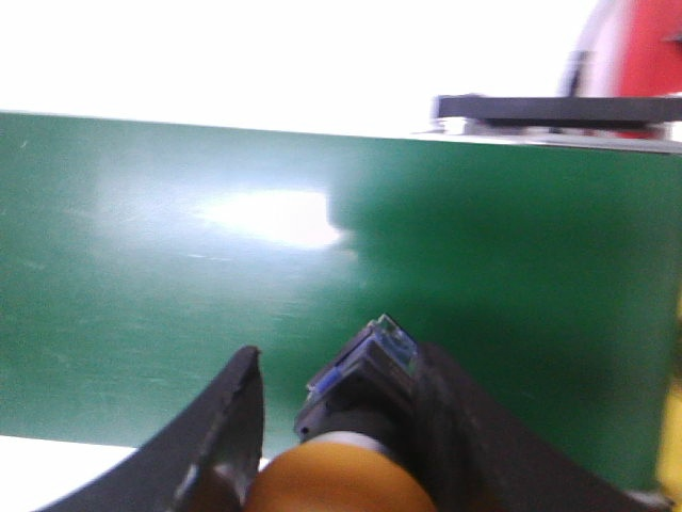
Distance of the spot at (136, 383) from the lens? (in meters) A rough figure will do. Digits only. 0.24
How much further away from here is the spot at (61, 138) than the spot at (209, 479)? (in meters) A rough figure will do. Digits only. 0.16
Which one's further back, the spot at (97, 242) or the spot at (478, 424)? spot at (97, 242)
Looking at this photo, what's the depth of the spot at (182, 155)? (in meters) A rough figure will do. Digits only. 0.23
